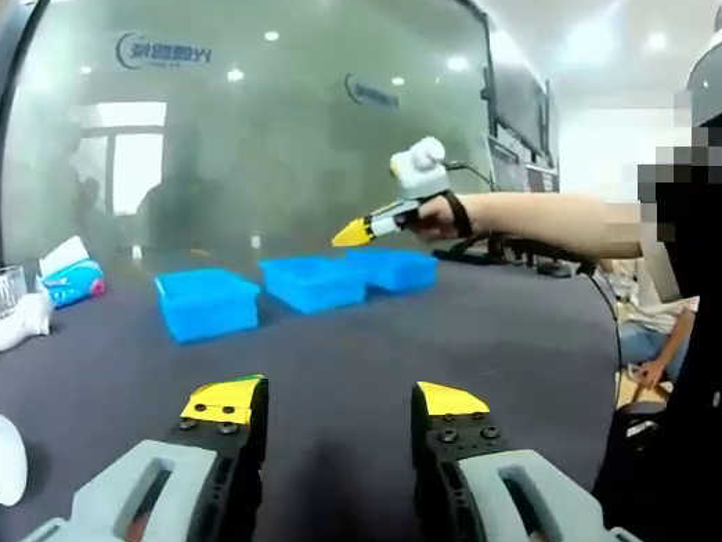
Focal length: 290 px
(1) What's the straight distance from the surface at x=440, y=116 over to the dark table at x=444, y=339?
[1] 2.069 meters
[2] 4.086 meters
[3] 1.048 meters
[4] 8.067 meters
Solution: [3] 1.048 meters
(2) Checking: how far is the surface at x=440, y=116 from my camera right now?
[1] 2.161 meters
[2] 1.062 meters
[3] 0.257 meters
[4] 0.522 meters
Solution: [2] 1.062 meters
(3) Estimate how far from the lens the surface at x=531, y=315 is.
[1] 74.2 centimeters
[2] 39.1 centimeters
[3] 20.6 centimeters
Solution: [2] 39.1 centimeters
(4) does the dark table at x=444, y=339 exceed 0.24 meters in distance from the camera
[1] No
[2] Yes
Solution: [2] Yes
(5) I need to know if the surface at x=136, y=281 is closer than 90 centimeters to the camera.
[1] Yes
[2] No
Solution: [1] Yes
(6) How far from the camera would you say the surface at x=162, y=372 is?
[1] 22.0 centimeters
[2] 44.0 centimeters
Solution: [1] 22.0 centimeters
